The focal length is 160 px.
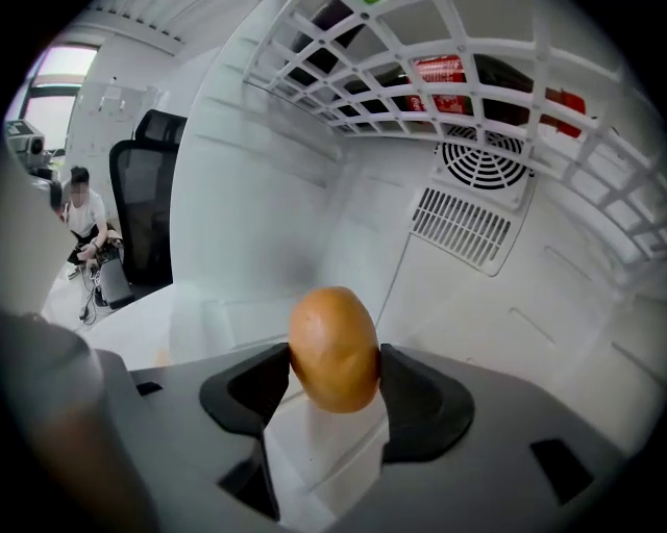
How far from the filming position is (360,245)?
0.637 feet

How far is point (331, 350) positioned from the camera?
93 mm

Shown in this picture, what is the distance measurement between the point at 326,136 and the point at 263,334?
258mm

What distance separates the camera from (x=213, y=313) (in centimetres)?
15.2

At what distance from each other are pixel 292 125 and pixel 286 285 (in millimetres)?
217

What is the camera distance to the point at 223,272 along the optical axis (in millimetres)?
178

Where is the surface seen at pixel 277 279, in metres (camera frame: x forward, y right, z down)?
(0.230, -0.083, 0.020)

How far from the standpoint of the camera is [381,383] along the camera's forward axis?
94 millimetres

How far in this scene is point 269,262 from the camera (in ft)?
0.70

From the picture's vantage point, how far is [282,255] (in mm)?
222

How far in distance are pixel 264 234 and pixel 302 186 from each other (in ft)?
0.27

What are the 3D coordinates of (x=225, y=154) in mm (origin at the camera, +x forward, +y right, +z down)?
(124, -111, -116)

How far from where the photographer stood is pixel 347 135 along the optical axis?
181 millimetres

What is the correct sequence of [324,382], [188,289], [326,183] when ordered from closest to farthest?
[324,382] < [188,289] < [326,183]

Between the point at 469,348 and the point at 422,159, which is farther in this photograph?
the point at 422,159

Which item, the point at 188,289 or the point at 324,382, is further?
the point at 188,289

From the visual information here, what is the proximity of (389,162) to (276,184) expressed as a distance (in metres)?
0.14
